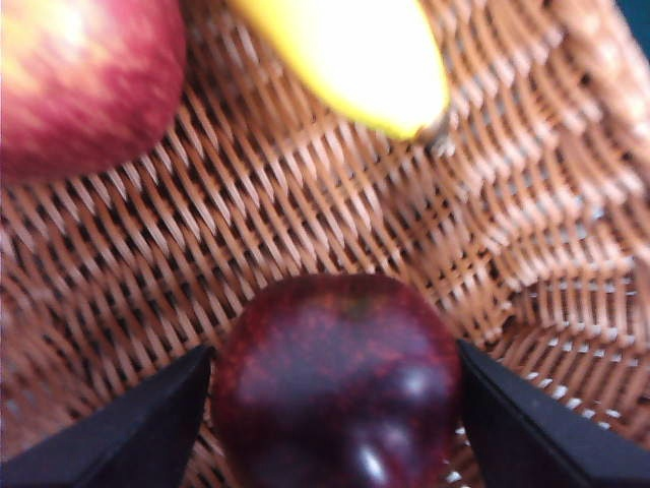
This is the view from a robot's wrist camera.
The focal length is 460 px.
(1) Is the red apple at (82, 82) on the gripper's right or left side?
[A] right
[B] left
Solution: [B]
(2) I wonder which is closer to the gripper fingertips, the yellow banana at (355, 56) or the wicker basket at (306, 214).
[A] the wicker basket
[B] the yellow banana
Solution: [A]
(3) From the camera's perspective on the wrist, up or down to point at the red apple at (82, 82)?
[A] up
[B] down
Solution: [A]
(4) How far are you from the plum at (335, 386)? Measure from the fingertips.
[A] 4 mm
[B] 16 mm
[C] 33 mm
[D] 8 mm
Solution: [C]
